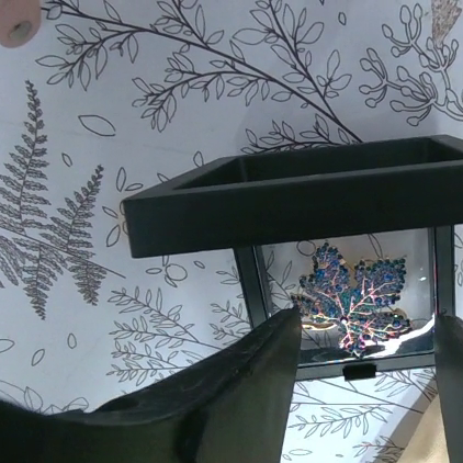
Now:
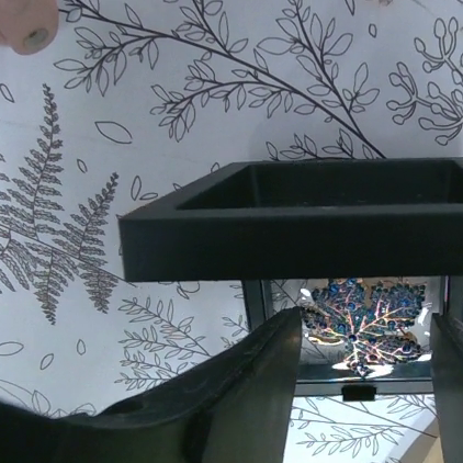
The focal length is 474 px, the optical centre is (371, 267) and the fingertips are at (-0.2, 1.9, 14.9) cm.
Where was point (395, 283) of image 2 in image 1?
[376, 260]
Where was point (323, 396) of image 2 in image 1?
[313, 379]
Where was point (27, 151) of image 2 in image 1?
[12, 148]
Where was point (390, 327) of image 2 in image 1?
[377, 304]
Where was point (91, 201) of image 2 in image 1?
[77, 194]
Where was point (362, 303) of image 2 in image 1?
[348, 283]
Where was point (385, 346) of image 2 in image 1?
[376, 323]
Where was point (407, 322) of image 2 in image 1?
[393, 296]
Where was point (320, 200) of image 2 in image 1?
[305, 174]
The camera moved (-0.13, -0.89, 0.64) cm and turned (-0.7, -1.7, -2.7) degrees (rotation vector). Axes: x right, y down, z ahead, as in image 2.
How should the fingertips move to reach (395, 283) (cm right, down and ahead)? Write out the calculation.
In image 1: (376, 260)
Lens distortion: small
With the camera's turn undone = (376, 260) rotated by (0.7, 1.7, 2.7) degrees = (391, 255)
Shift in y = 255 - 283 = -28 px
Pixels from centre = 255 - 267 = -12 px
Depth = (focal length × move down - pixels from centre × move ahead) / shift = (474 × (-0.89) - (-12) × 0.64) / (-28) = (-421.86 - (-7.68)) / (-28) = -414.18 / (-28) = 14.8 cm
Right of the camera = (x - centre x) × depth / focal length = (395 - 371) × 14.8 / 474 = 0.7 cm
Down from the camera = (y - centre y) × depth / focal length = (283 - 267) × 14.8 / 474 = 0.5 cm
From the fingertips = (right, down, depth) - fingertips = (0.7, 0.5, 14.8) - (-0.2, 1.9, 14.9) = (0.9, -1.4, -0.1) cm
Would the fingertips close on that exact spot? maybe
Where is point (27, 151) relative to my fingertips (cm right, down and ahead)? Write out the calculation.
In image 1: (12, 148)
Lens distortion: small
With the camera's turn undone = (12, 148) rotated by (0.7, 1.7, 2.7) degrees = (38, 128)
Shift in y = 128 - 151 = -23 px
Pixels from centre = 128 - 267 = -139 px
Depth = (focal length × move down - pixels from centre × move ahead) / shift = (474 × (-0.89) - (-139) × 0.64) / (-23) = (-421.86 - (-88.96)) / (-23) = -332.9 / (-23) = 14.5 cm
Right of the camera ≈ -10.7 cm
Down from the camera ≈ -3.6 cm
From the fingertips = (right, down, depth) - fingertips = (-10.7, -3.6, 14.5) - (-0.2, 1.9, 14.9) = (-10.5, -5.5, -0.4) cm
Would the fingertips close on that exact spot? no
